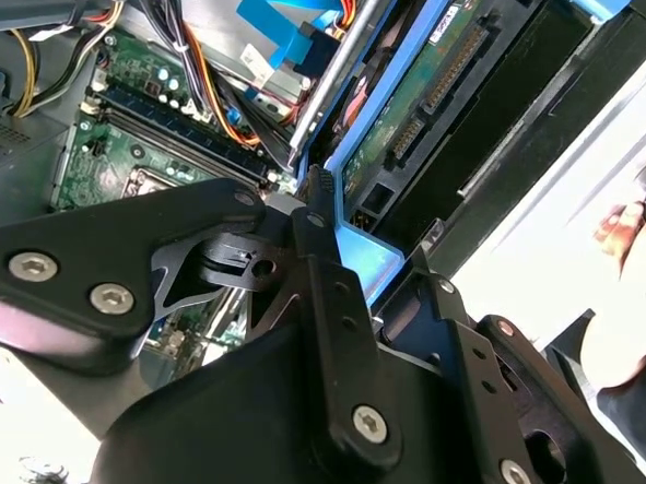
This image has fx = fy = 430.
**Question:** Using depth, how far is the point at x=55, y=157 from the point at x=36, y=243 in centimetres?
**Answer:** approx. 34.3 centimetres

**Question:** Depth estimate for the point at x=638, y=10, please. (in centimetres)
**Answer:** approx. 16.0 centimetres

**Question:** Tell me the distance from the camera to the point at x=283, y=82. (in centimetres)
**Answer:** approx. 28.6 centimetres

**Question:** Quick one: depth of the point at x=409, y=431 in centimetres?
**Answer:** approx. 7.6 centimetres

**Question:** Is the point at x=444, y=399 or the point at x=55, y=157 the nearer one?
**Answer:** the point at x=444, y=399

